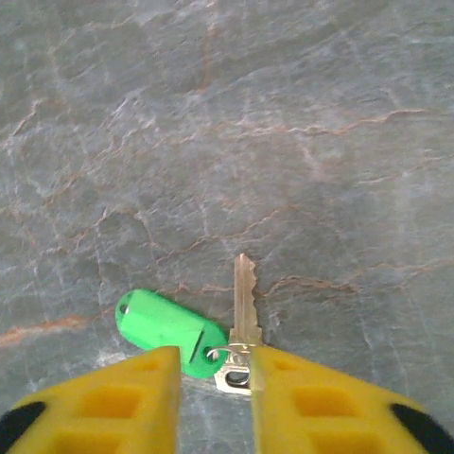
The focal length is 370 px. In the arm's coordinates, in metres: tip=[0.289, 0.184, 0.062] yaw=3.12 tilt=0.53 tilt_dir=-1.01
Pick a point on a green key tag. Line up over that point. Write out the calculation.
Green key tag: at (150, 322)
Going straight down, the gripper lands at: (255, 318)
Offset right in the image ~ -0.041 m
Offset up in the image ~ -0.003 m
Image right, in the arm's axes = (cos(yaw), sin(yaw)) = (cos(3.12), sin(3.12)) = (-1.000, 0.022)
Image up, in the arm's axes = (-sin(yaw), cos(yaw)) = (-0.022, -1.000)
Move = offset right * image right + offset up * image up = -0.041 * (-1.000, 0.022) + (-0.003) * (-0.022, -1.000) = (0.041, 0.002) m
New position = tip + move = (0.289, 0.184) + (0.041, 0.002) = (0.330, 0.186) m
Length of the move = sqrt(0.041**2 + 0.002**2) = 0.041 m
Lined up before the move (within 0.02 m)? 0.041 >= 0.02, so no
